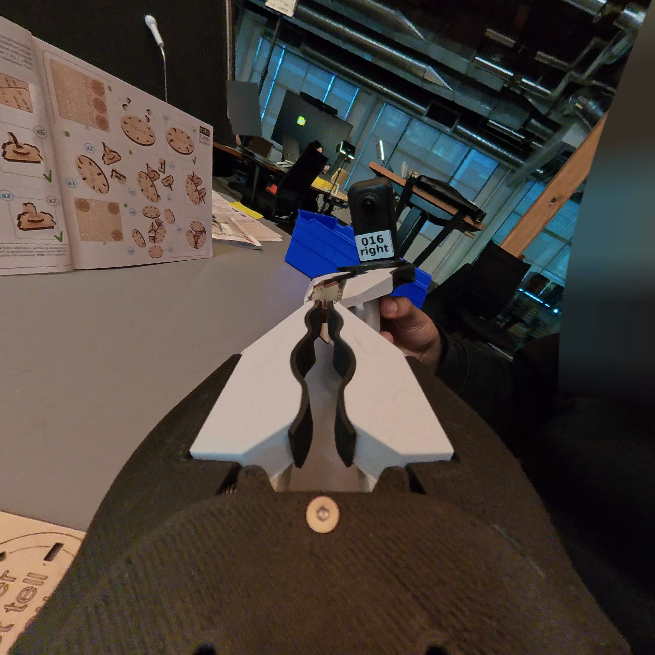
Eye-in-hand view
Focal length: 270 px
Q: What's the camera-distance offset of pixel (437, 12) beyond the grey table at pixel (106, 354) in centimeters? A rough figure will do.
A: 327
